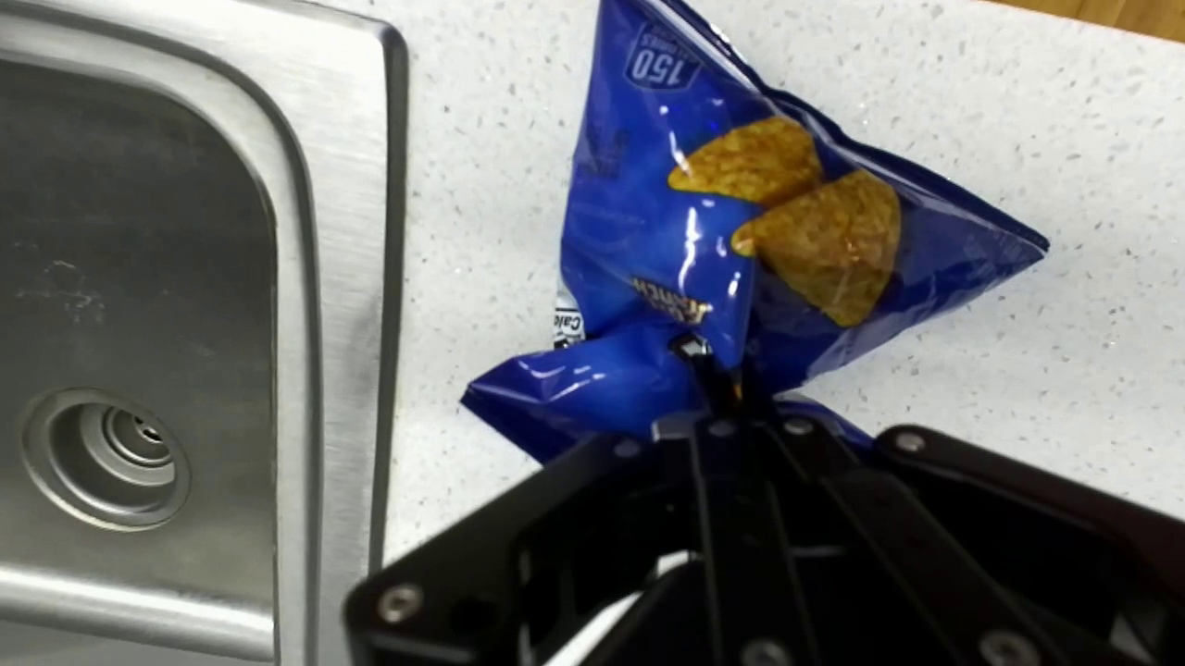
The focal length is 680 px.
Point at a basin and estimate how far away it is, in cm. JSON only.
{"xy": [204, 112], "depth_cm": 23.9}
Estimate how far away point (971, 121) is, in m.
0.228
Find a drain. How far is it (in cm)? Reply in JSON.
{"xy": [105, 456], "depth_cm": 48.4}
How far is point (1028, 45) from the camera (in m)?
0.218
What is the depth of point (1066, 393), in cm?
26.8
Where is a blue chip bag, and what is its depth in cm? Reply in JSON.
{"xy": [763, 237], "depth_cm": 13.2}
